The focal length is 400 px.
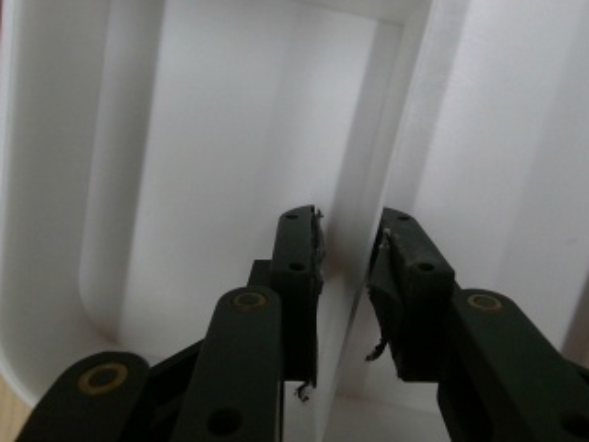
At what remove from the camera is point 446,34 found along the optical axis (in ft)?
0.320

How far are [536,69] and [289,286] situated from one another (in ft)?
0.275

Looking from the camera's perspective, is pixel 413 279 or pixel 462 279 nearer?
pixel 413 279

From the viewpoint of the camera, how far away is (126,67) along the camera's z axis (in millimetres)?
102

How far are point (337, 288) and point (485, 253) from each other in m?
0.045

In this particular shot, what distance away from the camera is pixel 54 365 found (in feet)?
0.299

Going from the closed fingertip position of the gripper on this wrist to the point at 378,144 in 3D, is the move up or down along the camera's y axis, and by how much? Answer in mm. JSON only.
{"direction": "up", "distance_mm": 27}

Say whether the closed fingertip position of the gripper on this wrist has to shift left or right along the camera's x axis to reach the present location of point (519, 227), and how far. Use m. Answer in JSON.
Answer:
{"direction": "right", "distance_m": 0.047}

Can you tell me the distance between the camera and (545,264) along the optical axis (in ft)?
0.352

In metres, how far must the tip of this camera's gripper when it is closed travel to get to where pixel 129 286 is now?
0.061

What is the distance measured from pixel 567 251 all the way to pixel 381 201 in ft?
0.198

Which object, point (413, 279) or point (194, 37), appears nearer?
point (413, 279)

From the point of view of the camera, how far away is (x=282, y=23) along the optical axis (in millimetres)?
98

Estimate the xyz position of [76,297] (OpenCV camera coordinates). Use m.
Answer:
(-0.060, 0.021, 0.111)

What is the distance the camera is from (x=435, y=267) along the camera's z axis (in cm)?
7.2

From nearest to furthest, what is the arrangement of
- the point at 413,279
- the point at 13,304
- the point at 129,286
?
the point at 413,279 → the point at 13,304 → the point at 129,286

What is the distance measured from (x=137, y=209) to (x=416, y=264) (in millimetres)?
75

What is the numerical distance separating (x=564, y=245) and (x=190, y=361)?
10.1cm

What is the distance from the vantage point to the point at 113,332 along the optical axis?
116 mm

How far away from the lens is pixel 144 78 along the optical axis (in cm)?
10.3

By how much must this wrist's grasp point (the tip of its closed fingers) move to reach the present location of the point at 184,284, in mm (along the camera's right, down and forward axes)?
(-45, 10, 0)

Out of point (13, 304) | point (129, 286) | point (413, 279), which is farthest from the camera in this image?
point (129, 286)

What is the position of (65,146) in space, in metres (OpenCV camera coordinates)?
(-0.053, -0.017, 0.094)

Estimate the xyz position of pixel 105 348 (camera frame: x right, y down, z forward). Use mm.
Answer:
(-54, 37, 116)

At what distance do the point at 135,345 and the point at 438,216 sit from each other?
93 millimetres

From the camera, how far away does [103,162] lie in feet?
0.346
